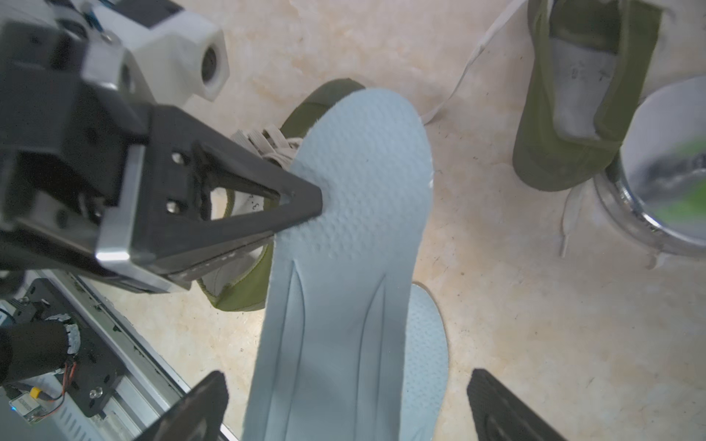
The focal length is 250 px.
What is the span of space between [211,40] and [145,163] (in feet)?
0.254

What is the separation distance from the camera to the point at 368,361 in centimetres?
11.1

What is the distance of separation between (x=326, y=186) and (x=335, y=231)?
2.3cm

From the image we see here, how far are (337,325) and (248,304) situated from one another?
0.165 meters

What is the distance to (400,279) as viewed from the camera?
12.2 cm

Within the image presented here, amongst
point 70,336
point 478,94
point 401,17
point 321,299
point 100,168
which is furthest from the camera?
point 70,336

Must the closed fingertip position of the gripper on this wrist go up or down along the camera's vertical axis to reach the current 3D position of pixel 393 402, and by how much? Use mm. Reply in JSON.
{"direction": "down", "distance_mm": 18}

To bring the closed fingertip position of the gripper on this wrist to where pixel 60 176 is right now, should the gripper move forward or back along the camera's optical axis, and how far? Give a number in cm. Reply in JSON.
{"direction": "back", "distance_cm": 2.1}

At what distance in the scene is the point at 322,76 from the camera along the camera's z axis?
1.024 feet

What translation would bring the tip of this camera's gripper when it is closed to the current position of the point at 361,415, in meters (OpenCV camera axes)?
(0.004, 0.022, 0.011)

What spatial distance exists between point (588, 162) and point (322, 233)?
0.714 ft

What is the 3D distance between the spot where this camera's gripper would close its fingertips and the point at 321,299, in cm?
3.3

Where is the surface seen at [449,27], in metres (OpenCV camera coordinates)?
(0.115, -0.220, 0.285)

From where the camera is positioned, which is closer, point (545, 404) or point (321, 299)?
point (321, 299)

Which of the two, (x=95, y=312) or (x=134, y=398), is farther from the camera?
(x=95, y=312)

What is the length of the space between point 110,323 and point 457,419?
438 mm

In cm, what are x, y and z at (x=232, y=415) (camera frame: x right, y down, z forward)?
(-13.4, 19.7, 28.5)

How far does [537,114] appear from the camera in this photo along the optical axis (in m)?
0.210

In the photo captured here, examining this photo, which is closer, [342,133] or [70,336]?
[342,133]

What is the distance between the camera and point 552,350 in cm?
22.8

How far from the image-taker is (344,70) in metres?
0.307

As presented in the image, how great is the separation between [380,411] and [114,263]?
11.6 centimetres

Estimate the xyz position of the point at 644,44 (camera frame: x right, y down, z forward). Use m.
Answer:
(0.220, -0.131, 0.185)

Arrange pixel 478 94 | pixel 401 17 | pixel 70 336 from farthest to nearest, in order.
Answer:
pixel 70 336 → pixel 401 17 → pixel 478 94

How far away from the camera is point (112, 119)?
8.8 centimetres

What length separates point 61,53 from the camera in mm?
75

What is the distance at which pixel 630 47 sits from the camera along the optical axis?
186 millimetres
